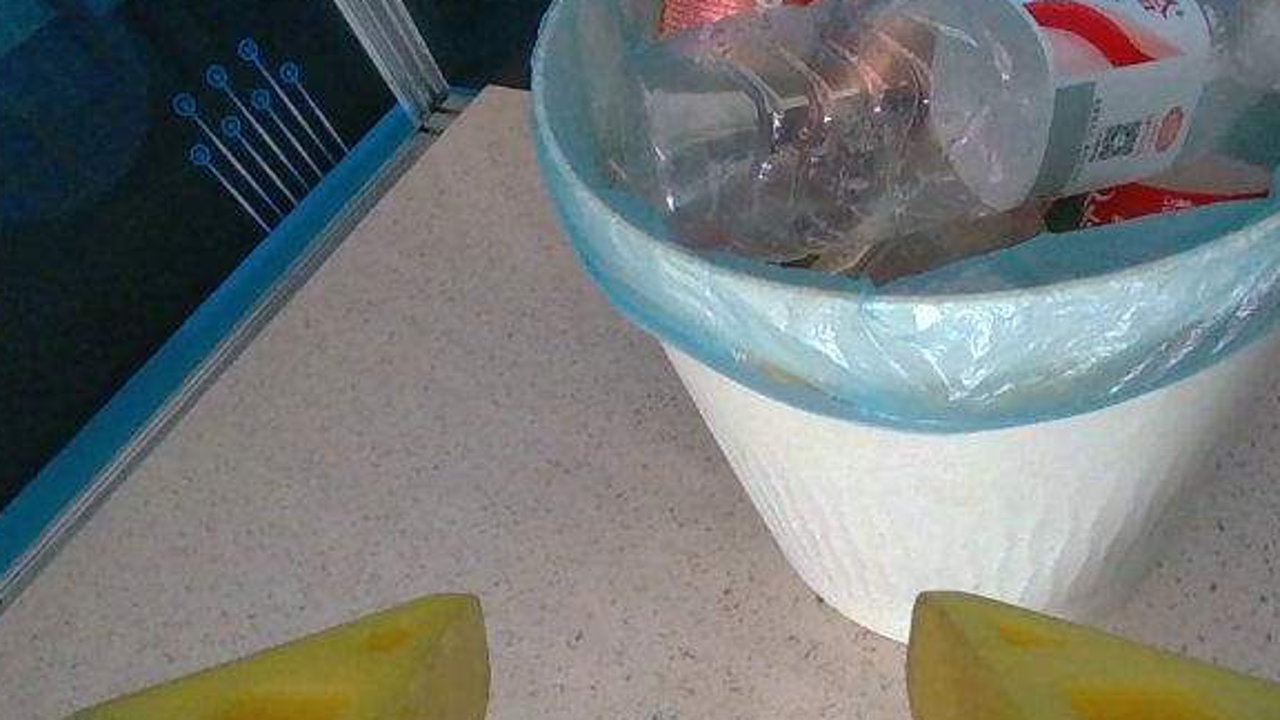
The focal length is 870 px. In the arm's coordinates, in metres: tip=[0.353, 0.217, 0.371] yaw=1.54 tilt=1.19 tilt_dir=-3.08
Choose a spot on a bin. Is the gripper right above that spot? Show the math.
Bin: pixel (1016, 463)
Where the gripper would land: below the image
Offset right in the image ≈ 0.060 m
Offset up in the image ≈ 0.093 m
Image right, in the arm's axes = (cos(yaw), sin(yaw)) = (cos(1.54), sin(1.54)) = (0.031, 1.000)
Image up, in the arm's axes = (-sin(yaw), cos(yaw)) = (-1.000, 0.031)
Move = offset right × image right + offset up × image up = 0.060 × (0.031, 1.000) + 0.093 × (-1.000, 0.031) = (-0.091, 0.063) m
Goal = tip + move = (0.353, 0.217) + (-0.091, 0.063) = (0.262, 0.280) m
Length of the move = √((-0.091)² + 0.063²) = 0.111 m
Lined up (within 0.02 m)? 0.111 ≥ 0.02, so no
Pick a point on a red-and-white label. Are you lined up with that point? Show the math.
Red-and-white label: pixel (1127, 52)
Where the gripper would land: below the image
Offset right in the image ≈ 0.106 m
Offset up in the image ≈ 0.169 m
Image right, in the arm's axes = (cos(yaw), sin(yaw)) = (cos(1.54), sin(1.54)) = (0.031, 1.000)
Image up, in the arm's axes = (-sin(yaw), cos(yaw)) = (-1.000, 0.031)
Move = offset right × image right + offset up × image up = 0.106 × (0.031, 1.000) + 0.169 × (-1.000, 0.031) = (-0.166, 0.111) m
Goal = tip + move = (0.353, 0.217) + (-0.166, 0.111) = (0.187, 0.328) m
Length of the move = √((-0.166)² + 0.111²) = 0.200 m
Lined up (within 0.02 m)? 0.200 ≥ 0.02, so no
